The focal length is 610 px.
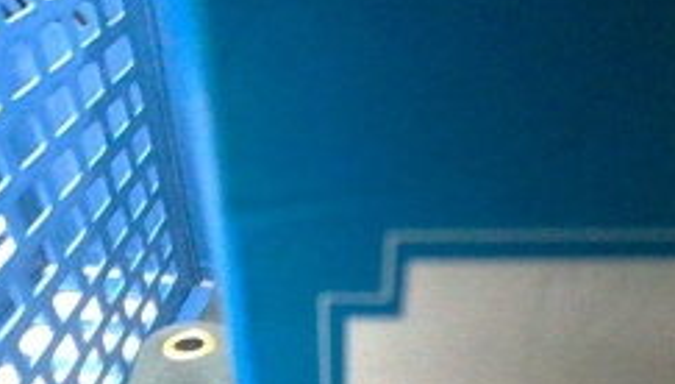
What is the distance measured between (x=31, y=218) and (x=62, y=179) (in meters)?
0.020

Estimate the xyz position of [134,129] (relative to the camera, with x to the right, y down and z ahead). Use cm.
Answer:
(-8.4, -2.6, 25.2)

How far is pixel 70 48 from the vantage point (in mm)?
206

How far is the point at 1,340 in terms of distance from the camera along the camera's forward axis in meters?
0.177

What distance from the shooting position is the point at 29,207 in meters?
0.189

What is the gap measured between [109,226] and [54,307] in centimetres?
4.3

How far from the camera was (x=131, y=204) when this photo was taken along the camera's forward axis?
0.254 metres

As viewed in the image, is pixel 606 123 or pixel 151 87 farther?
pixel 151 87

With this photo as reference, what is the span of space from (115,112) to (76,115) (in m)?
0.027

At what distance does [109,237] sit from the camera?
238 millimetres

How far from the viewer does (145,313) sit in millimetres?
269

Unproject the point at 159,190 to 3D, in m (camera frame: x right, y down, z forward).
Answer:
(-0.081, -0.001, 0.277)

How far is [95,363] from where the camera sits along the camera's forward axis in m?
0.229

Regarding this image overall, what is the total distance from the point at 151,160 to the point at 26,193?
0.083 meters

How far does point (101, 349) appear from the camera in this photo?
23.3 cm

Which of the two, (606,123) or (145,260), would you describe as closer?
(606,123)

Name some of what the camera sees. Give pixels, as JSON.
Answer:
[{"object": "blue book", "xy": [601, 212]}]
